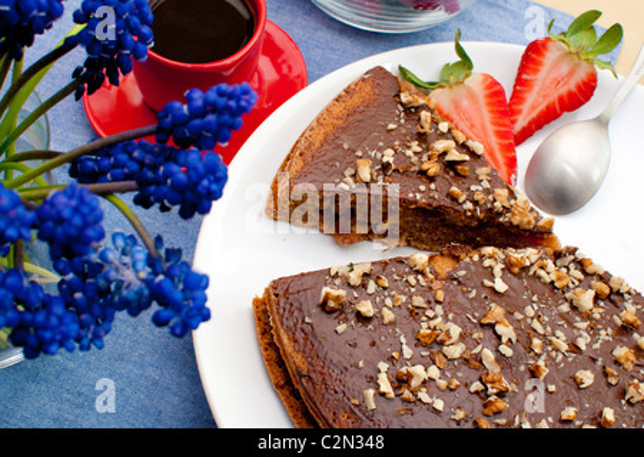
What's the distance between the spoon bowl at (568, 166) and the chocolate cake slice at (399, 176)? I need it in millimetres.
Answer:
78
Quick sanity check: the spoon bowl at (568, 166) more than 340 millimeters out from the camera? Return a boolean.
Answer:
True
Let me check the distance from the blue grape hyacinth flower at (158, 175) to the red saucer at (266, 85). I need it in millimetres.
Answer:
171
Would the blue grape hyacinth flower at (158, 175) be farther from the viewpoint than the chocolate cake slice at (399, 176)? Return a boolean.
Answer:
False
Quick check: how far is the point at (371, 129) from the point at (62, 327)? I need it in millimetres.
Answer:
184
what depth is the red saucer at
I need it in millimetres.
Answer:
454
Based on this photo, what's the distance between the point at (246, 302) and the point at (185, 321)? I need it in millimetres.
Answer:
118
